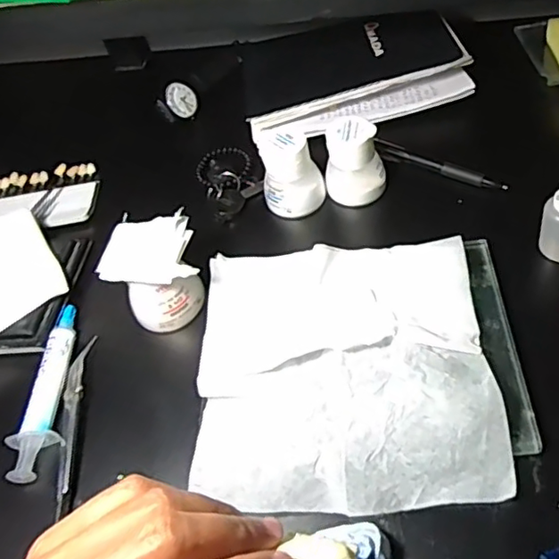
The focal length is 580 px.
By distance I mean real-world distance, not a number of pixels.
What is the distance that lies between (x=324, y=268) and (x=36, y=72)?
449 millimetres

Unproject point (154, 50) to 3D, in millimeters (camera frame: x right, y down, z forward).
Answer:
(-146, -270, 674)

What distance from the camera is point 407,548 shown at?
333 millimetres

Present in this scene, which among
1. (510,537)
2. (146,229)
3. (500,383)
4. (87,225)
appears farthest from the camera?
(87,225)

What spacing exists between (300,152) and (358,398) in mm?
188

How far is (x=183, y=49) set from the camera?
2.156ft

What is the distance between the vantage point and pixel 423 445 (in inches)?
13.53

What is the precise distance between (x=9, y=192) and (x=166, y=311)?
242 millimetres

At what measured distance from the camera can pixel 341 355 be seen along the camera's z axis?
0.383 meters

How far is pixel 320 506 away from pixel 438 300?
0.464 ft

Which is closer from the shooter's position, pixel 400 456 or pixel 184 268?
pixel 400 456

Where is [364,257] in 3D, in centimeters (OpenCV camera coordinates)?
(6.2, -1.7, 41.8)

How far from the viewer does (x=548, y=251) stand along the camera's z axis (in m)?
0.409

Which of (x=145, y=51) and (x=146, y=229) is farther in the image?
(x=145, y=51)

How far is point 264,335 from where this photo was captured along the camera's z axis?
0.400 m

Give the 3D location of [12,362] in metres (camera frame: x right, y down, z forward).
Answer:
(-0.184, 0.053, 0.456)

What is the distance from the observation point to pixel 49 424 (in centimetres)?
40.8

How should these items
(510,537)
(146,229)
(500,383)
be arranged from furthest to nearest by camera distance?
(146,229), (500,383), (510,537)

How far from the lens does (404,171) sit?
49.4 cm

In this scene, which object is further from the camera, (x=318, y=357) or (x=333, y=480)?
(x=318, y=357)

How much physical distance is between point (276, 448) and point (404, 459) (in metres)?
0.073

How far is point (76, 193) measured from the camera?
1.799 feet

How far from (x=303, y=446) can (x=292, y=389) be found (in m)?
0.034
